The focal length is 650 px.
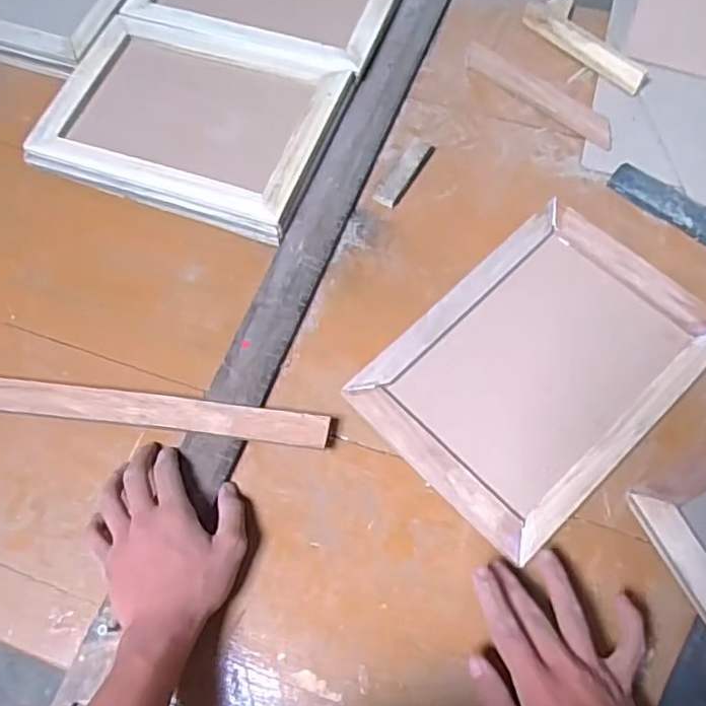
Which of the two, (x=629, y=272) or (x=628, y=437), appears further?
(x=629, y=272)

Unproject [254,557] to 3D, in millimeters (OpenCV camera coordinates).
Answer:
(-82, 171, 543)

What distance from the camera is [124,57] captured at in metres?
0.731

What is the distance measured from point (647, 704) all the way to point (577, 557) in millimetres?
112

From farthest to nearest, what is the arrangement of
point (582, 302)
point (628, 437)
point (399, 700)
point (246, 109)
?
point (246, 109)
point (582, 302)
point (628, 437)
point (399, 700)

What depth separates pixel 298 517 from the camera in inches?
21.88

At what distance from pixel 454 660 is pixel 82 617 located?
30.1 cm

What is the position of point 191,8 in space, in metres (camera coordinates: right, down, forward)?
(-0.188, -0.401, 0.771)

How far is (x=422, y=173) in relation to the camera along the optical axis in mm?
686

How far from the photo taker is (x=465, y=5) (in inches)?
30.84

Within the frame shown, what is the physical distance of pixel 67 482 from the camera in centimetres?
57.4

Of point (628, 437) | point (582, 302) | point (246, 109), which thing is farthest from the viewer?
point (246, 109)

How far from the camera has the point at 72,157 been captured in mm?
681

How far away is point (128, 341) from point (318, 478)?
0.751 feet

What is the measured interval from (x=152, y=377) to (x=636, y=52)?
2.053 feet

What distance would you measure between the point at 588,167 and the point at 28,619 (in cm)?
66.8

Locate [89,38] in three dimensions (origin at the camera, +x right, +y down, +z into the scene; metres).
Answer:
(-0.297, -0.355, 0.746)

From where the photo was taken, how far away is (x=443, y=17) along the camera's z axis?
30.52 inches

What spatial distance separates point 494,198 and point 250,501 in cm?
38.6

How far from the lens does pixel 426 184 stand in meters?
0.682

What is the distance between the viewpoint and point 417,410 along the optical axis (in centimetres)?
57.6

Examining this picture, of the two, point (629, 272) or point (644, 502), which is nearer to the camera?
point (644, 502)

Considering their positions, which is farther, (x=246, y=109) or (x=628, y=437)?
(x=246, y=109)
